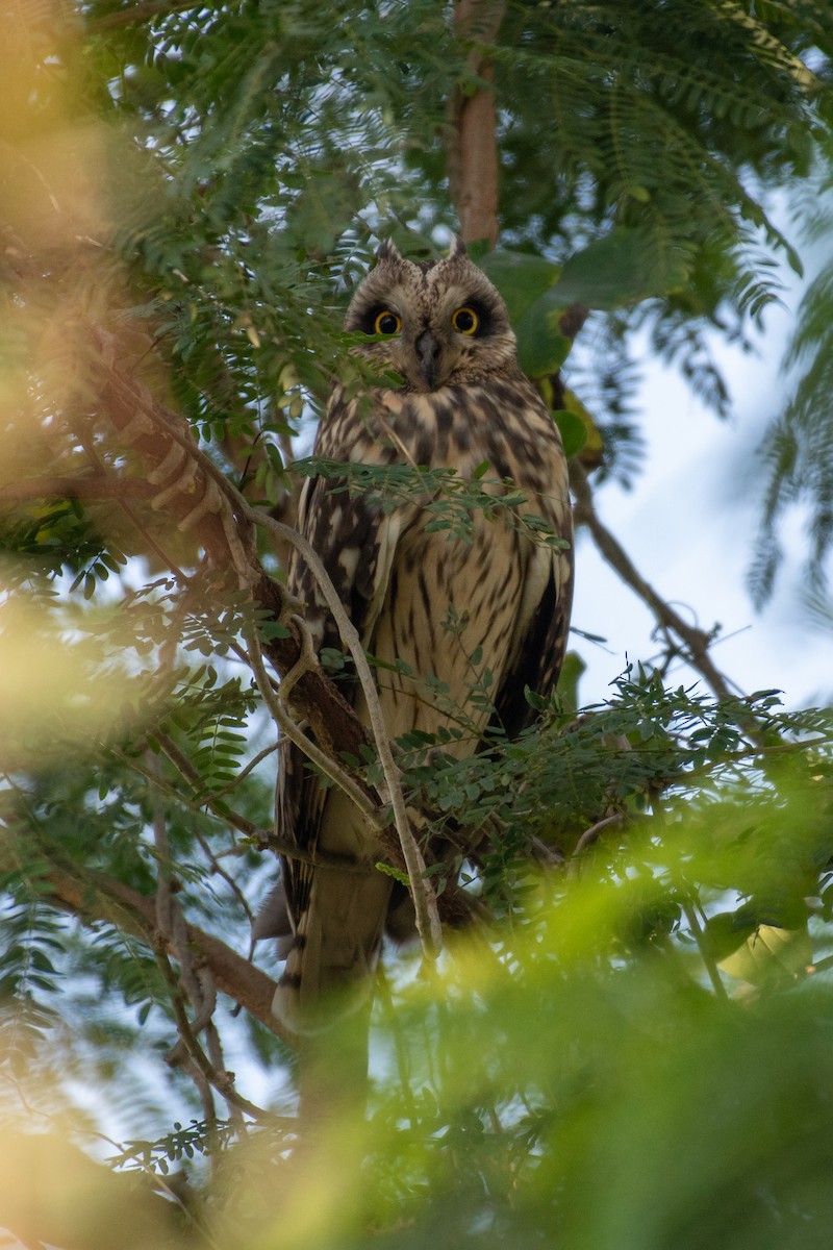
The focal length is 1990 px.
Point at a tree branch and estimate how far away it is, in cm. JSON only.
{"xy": [642, 588], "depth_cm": 104.6}
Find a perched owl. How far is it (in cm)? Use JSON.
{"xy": [421, 583], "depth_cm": 95.7}
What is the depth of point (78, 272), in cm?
67.6
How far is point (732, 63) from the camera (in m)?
0.926
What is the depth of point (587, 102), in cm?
91.1
